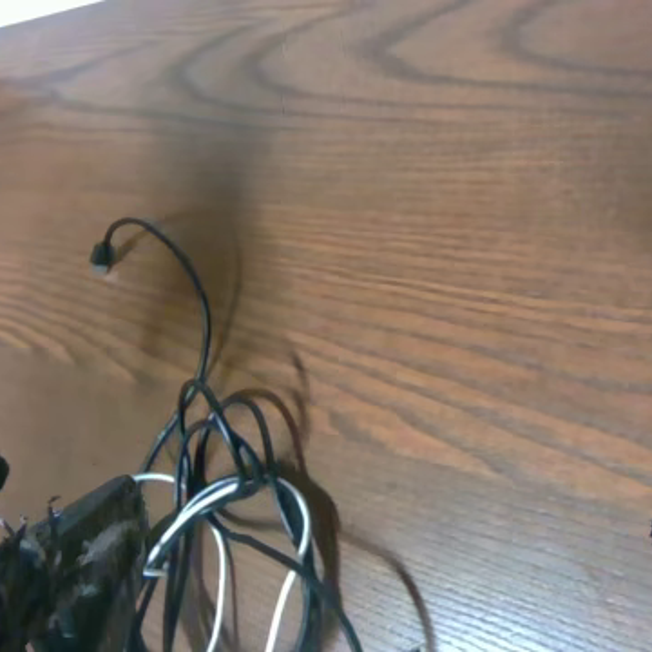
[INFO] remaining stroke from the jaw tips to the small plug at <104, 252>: 0.353 m.
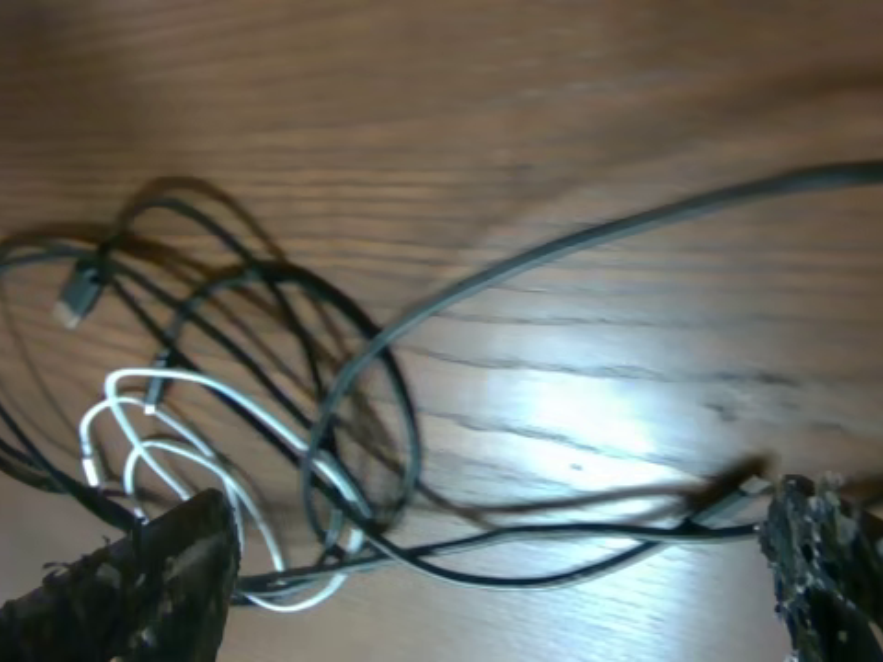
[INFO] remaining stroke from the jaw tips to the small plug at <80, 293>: 0.180 m.
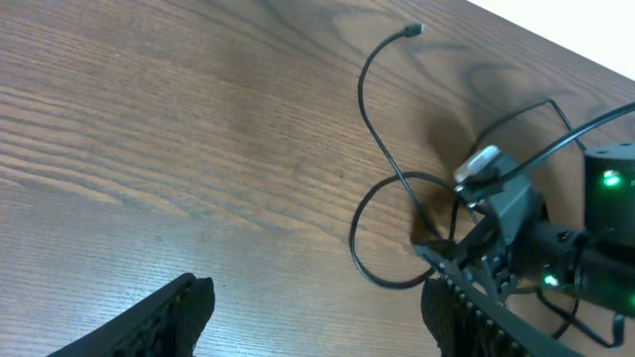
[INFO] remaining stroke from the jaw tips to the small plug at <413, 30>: 0.378 m.
